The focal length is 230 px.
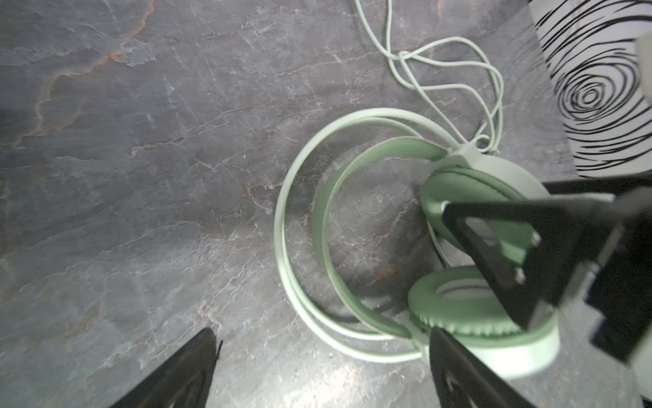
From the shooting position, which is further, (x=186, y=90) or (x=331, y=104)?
(x=331, y=104)

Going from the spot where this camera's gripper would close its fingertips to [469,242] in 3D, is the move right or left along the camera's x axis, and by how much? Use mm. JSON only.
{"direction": "right", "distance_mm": 99}

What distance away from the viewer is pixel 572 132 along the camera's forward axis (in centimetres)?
42.2

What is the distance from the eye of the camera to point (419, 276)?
0.774ft

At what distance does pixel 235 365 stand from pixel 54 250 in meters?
0.13

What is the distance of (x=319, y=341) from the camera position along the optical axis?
0.626ft

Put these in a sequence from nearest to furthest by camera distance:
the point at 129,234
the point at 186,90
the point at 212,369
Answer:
the point at 212,369
the point at 129,234
the point at 186,90

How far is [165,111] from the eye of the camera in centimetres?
17.1

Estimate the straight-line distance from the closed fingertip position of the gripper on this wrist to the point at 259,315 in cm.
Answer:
10.0

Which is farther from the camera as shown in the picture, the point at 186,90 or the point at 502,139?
the point at 502,139

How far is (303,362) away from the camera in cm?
18.4

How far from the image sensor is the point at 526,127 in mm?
342

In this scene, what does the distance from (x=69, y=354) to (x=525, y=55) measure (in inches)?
24.30

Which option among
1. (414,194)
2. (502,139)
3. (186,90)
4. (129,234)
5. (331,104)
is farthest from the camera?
(502,139)

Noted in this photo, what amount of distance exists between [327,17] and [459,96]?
18.9 cm

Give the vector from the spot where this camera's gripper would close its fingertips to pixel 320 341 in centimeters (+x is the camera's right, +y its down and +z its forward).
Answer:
(-0.2, 5.4, 9.7)

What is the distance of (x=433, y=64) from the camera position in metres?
0.28

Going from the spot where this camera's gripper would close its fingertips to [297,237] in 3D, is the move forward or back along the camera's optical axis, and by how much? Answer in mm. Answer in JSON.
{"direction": "forward", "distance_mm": 101}

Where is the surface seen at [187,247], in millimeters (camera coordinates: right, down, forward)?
(-99, 27, 165)

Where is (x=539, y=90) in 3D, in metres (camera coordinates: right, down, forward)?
(0.350, -0.177, 0.369)

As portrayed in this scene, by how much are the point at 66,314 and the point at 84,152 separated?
9.6 cm

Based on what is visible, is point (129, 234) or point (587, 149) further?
point (587, 149)

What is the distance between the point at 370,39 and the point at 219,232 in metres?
0.25

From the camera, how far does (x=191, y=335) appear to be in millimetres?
159

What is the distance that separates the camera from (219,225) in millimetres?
175

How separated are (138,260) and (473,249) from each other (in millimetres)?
225

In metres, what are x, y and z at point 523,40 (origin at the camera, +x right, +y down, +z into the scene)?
(0.325, -0.254, 0.370)
